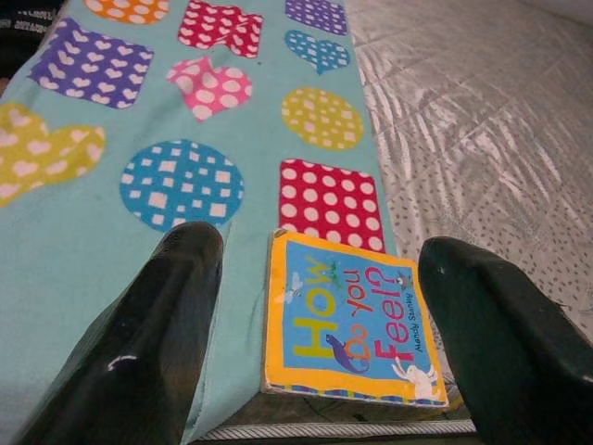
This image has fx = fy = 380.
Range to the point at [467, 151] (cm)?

roughly 66.2 cm

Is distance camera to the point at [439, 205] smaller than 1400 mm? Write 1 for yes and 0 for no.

1

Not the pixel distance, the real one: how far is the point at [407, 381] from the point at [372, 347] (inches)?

roughly 1.7 in

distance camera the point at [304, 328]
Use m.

roughly 0.352 m

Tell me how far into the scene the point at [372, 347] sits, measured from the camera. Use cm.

roughly 37.0 cm

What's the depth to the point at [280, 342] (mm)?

roughly 333 mm

